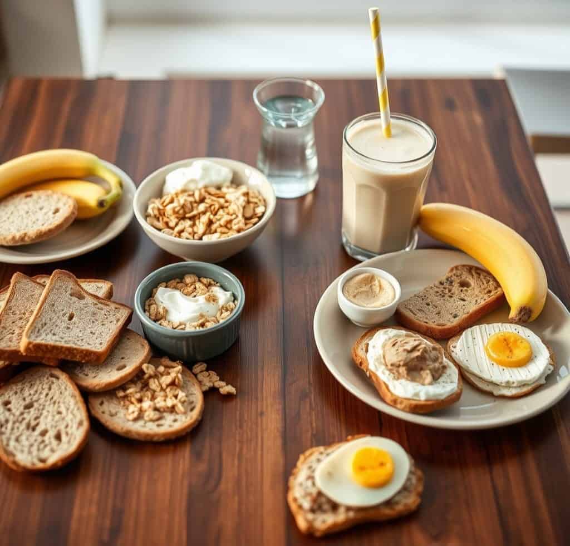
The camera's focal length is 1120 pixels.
How wide must the gripper open to fit around the toast with egg slice located at column 334, row 513?
Answer: roughly 7.1 cm
If you measured the toast with egg slice located at column 334, row 513 with a tape, what would you get along its longest side?
Answer: roughly 10.1 cm
Set the gripper width for the tall glass of protein shake located at column 384, row 183: how wide is it?
Answer: roughly 7.7 cm
what depth is the tall glass of protein shake located at column 384, row 183 at
Answer: roughly 101.7 cm
how wide would u say the white ceramic bowl located at column 205, row 246 is
Answer: roughly 12.9 cm
Where along the depth axis is the bread slice with boiled egg located at column 353, row 485, counting from the camera?
Answer: roughly 84.9 cm
Tell me the distance from the camera to the white ceramic bowl located at column 205, row 246.
Answer: roughly 102.1 cm
How long is the tall glass of protein shake located at column 384, row 183 at its longest point?
Answer: roughly 13.5 cm
